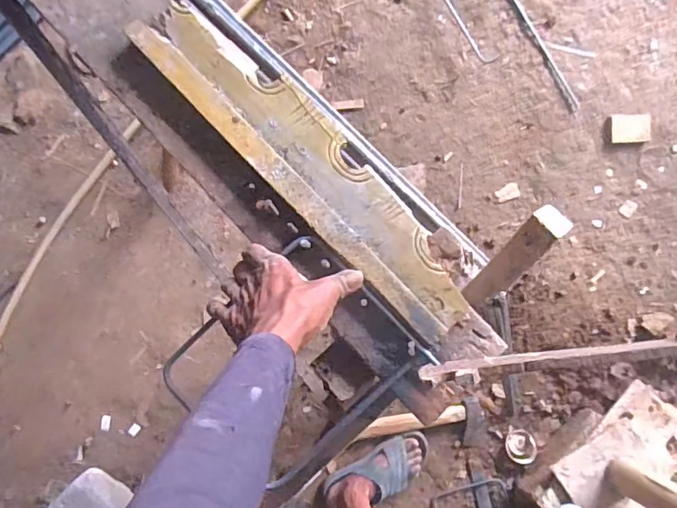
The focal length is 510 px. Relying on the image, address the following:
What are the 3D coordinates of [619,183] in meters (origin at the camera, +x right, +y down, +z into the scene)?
(0.704, -0.176, 1.263)

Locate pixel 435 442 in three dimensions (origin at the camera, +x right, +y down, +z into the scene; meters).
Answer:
(0.239, 0.461, 1.230)

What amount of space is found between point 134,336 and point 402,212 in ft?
3.420

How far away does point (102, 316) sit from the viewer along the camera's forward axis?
4.303 feet

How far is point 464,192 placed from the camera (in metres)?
1.266

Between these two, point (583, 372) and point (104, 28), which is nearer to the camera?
point (104, 28)

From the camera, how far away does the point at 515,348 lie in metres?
1.211

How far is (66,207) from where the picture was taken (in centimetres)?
137.0

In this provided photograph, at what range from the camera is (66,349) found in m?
1.320

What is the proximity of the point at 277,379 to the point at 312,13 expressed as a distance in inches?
48.14

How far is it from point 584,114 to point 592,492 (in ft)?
2.907

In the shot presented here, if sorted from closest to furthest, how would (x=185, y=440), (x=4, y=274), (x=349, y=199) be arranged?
1. (x=185, y=440)
2. (x=349, y=199)
3. (x=4, y=274)

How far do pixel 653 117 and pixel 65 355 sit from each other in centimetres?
161.5

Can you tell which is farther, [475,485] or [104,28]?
[475,485]

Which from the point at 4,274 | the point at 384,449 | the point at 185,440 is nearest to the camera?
the point at 185,440

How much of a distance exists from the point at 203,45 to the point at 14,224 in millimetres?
1136

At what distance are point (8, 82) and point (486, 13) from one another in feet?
4.184

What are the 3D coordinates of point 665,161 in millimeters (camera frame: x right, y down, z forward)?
(818, -230, 1259)

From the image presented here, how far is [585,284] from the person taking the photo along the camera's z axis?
1242 mm

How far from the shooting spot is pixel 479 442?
1.239 metres

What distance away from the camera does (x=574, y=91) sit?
1.266 m

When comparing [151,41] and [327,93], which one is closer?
[151,41]

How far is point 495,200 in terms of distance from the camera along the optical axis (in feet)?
4.123
